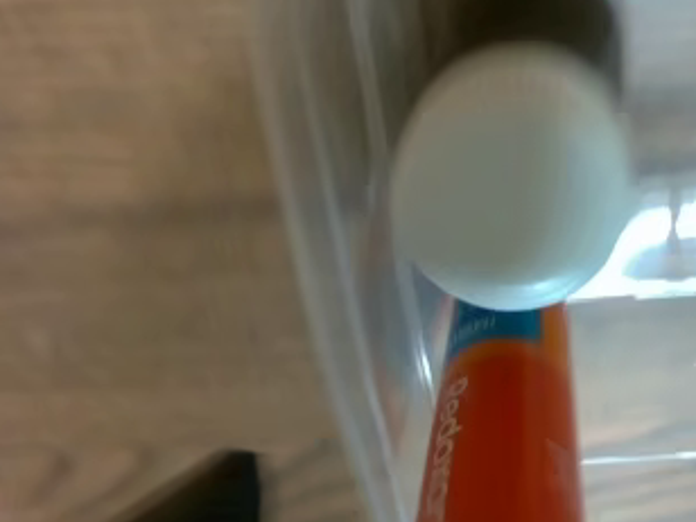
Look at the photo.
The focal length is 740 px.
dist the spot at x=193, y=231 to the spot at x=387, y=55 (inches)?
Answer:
3.1
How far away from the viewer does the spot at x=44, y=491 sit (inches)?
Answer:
11.4
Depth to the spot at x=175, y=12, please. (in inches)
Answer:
7.8
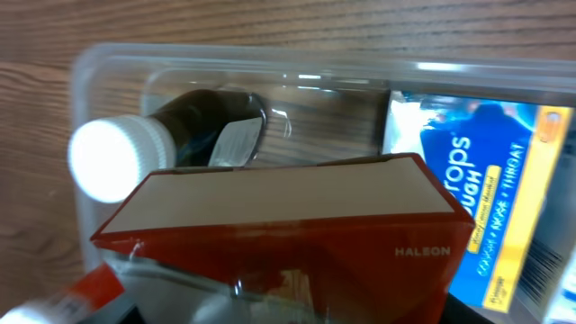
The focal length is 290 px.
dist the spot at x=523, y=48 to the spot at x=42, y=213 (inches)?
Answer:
15.7
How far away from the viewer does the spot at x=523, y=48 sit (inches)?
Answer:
6.3
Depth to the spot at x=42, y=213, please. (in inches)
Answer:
10.9
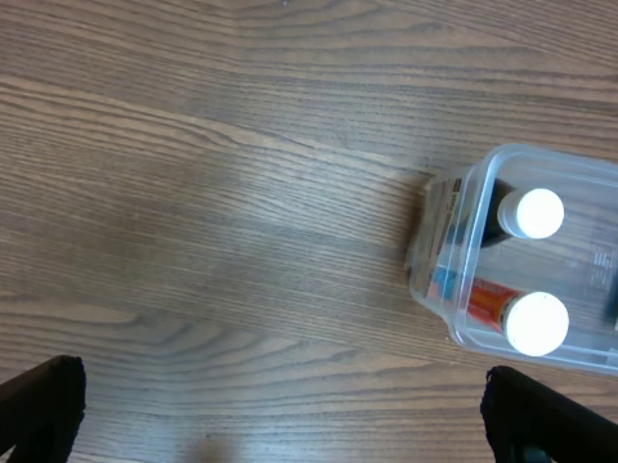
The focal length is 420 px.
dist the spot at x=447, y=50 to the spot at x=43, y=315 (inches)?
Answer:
15.3
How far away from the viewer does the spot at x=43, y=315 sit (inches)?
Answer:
12.1
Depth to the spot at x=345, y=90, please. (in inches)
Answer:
13.4
